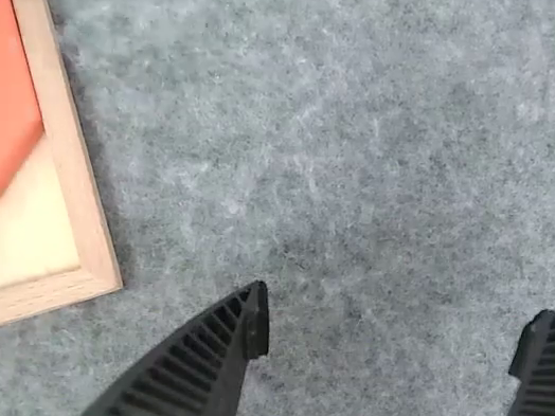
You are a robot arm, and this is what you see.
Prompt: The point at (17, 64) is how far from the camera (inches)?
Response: 6.8

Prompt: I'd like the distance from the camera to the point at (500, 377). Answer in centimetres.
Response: 17.7

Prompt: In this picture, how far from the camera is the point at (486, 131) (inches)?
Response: 7.8

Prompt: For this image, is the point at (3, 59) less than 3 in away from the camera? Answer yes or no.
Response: no

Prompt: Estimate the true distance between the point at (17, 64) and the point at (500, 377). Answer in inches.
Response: 8.2

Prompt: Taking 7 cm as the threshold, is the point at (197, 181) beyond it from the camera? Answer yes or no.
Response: yes

